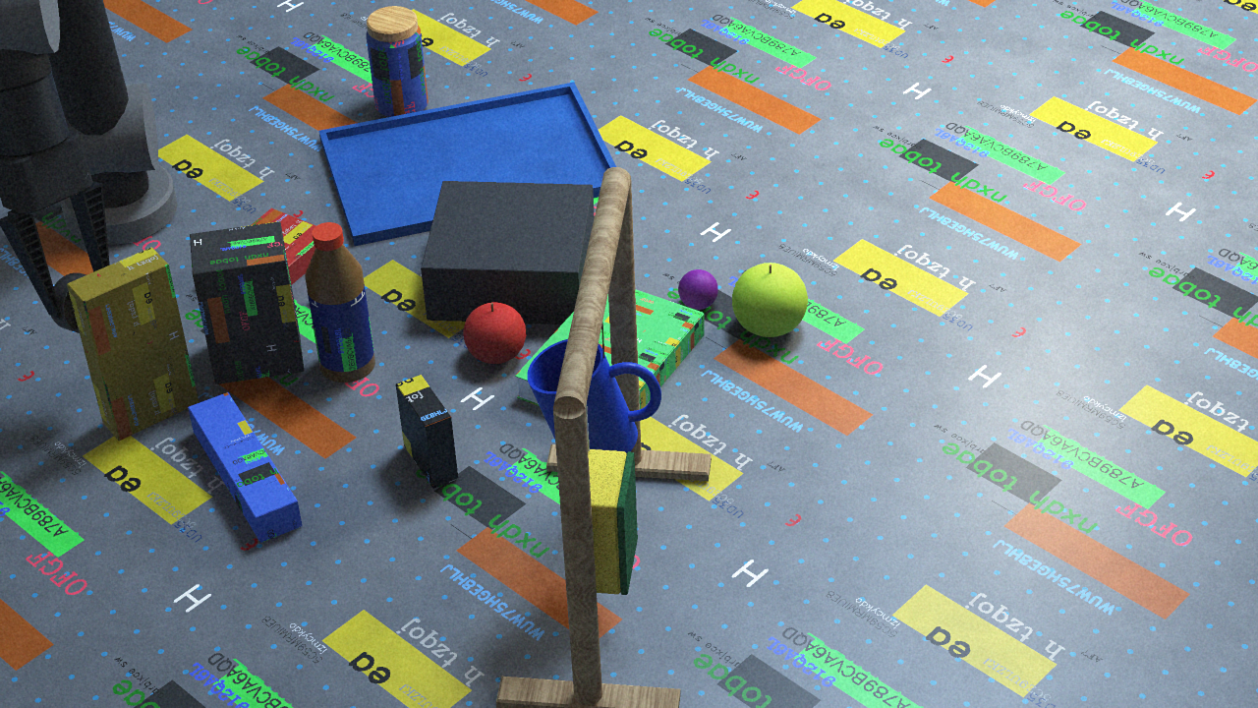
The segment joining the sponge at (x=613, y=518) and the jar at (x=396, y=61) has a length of 3 feet.
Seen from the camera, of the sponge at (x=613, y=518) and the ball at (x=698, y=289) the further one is the ball.
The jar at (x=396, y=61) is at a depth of 8 feet.
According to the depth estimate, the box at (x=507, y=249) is 7 feet from the camera.
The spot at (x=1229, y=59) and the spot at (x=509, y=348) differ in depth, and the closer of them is the spot at (x=509, y=348).
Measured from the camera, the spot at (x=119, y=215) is 8 feet away.
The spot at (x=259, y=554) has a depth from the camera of 7 feet.
